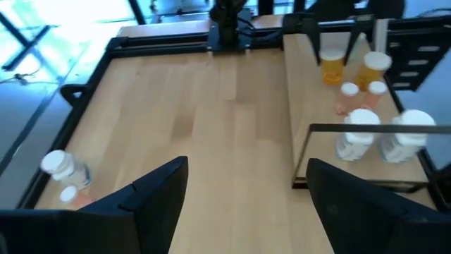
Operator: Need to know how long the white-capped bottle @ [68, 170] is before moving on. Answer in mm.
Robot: I'd put the white-capped bottle @ [68, 170] at 94 millimeters.
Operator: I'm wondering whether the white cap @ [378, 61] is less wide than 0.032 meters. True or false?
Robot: false
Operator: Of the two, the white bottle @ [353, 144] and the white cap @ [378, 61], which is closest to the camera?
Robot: The white bottle is the nearer one.
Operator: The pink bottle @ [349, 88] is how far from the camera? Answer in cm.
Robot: It's 38.9 centimeters away.
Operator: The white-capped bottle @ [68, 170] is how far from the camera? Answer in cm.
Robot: The camera is 40.3 centimeters from the white-capped bottle @ [68, 170].
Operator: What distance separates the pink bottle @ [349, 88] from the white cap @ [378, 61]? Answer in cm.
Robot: That's roughly 9.4 centimeters.
